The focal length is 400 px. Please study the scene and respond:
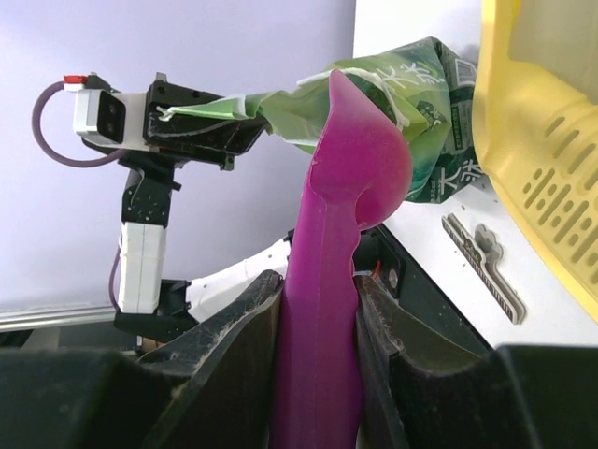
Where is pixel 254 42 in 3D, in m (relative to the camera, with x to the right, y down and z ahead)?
(-0.085, -0.356, 0.790)

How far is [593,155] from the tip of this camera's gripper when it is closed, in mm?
140

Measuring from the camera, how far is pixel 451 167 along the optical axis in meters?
0.357

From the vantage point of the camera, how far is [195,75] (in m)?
0.796

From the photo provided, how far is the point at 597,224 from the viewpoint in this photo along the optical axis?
0.169 m

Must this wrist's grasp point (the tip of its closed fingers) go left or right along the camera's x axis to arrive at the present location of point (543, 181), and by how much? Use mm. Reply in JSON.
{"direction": "right", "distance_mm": 118}

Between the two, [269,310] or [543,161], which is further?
[543,161]

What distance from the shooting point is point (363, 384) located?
0.298ft

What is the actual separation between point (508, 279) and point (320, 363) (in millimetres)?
325

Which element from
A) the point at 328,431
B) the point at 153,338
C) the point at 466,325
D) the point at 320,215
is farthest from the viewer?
the point at 153,338

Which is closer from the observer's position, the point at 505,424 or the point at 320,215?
the point at 505,424

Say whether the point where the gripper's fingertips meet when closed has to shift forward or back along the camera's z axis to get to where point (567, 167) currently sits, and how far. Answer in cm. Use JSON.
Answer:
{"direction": "forward", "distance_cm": 3.6}

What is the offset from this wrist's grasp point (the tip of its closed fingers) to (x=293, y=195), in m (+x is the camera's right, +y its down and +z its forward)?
(-0.017, -0.086, 0.788)

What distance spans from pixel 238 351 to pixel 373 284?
2.08 inches

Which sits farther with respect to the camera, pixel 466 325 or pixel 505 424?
pixel 466 325

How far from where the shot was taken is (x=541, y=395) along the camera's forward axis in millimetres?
30

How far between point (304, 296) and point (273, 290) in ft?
0.035

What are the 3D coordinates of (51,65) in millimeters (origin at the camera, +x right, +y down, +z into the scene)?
(-445, -288, 750)

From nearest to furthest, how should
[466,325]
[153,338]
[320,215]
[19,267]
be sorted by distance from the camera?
[320,215] → [466,325] → [153,338] → [19,267]

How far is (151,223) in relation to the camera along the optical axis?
54.2cm

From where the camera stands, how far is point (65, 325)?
3.146 ft

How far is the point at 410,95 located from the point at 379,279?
0.437 meters

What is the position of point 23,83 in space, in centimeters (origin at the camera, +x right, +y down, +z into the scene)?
(-49.7, -25.5, 75.5)

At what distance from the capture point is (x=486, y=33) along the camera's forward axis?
0.208 meters

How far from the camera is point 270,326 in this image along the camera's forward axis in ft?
0.311

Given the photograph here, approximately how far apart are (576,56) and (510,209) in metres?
0.100

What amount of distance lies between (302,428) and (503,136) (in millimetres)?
198
